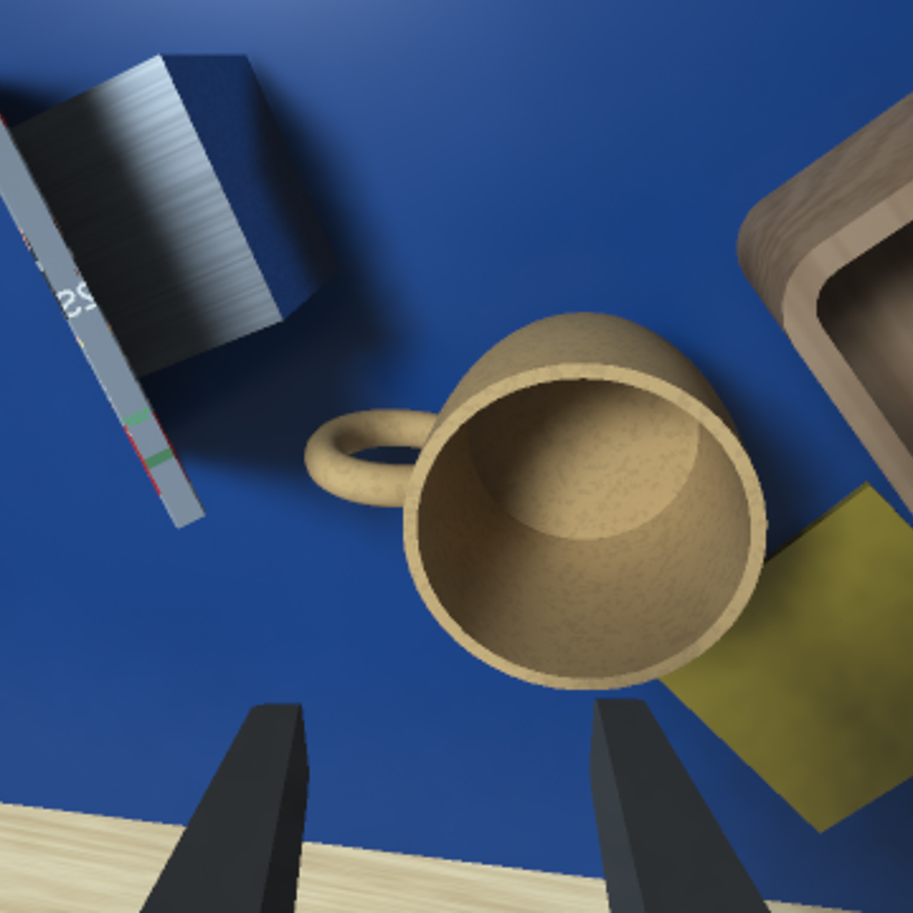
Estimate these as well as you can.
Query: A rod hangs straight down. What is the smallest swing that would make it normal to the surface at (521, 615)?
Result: ~88°
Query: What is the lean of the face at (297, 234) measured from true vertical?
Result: ~0°
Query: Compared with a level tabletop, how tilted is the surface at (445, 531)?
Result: ~88°
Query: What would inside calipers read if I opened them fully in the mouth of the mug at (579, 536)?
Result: ~7 centimetres
